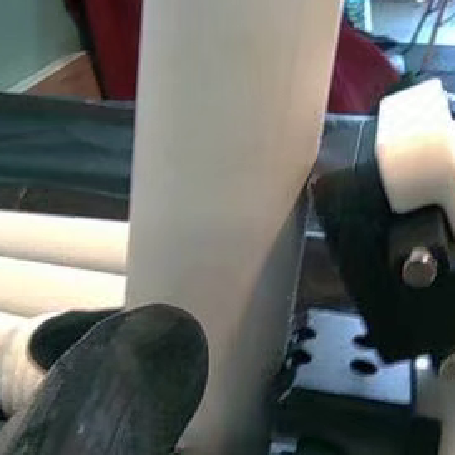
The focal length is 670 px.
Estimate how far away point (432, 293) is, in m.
0.109
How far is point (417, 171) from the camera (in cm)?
10.9
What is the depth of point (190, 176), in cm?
12.5
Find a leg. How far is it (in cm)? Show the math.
Location: (238, 122)
Opposite edges: (134, 154), (310, 166)
Span in the image = √((310 - 134)² + (166 - 154)²) = 176 px
True span ≈ 3.4 cm
Depth = focal length · true span / span in the image = 670 · 3.4 / 176 = 12.9 cm
